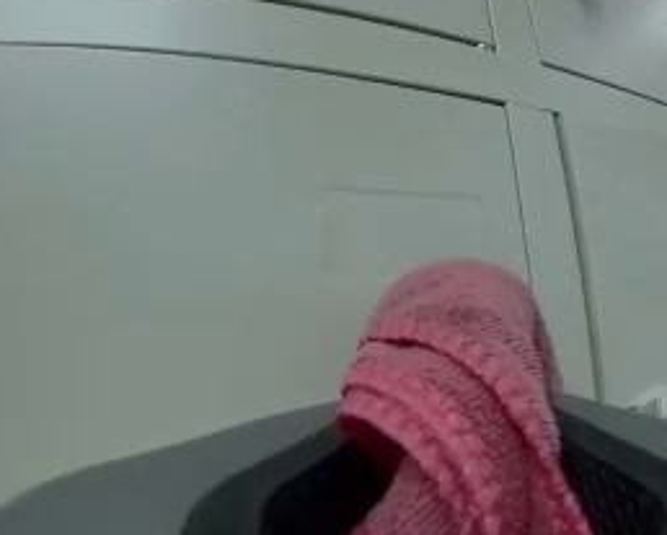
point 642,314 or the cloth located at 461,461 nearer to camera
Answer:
cloth located at 461,461
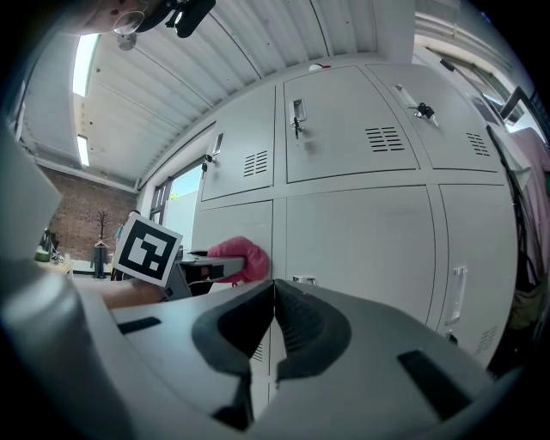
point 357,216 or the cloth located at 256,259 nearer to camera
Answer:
point 357,216
